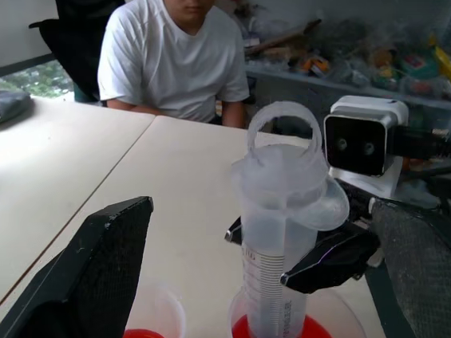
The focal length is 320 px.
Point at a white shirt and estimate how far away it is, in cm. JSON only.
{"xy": [157, 66], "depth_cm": 93.0}
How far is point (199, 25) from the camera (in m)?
0.931
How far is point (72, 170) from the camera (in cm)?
49.0
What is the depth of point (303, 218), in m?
0.138
